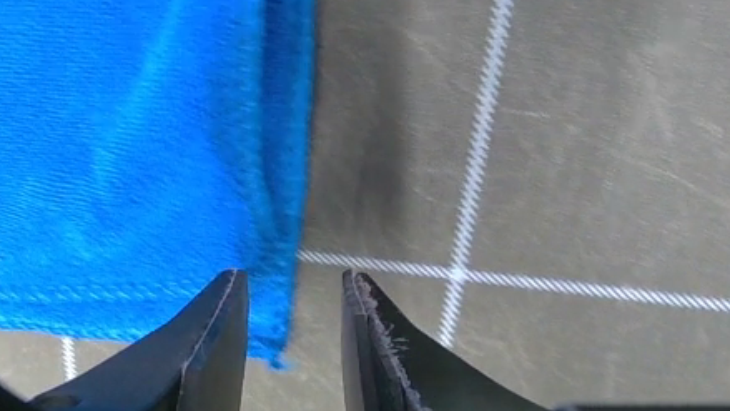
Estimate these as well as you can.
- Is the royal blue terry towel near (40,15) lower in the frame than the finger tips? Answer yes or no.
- no
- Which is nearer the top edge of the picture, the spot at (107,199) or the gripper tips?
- the spot at (107,199)
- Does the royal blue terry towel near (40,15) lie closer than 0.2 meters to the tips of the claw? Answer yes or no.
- yes
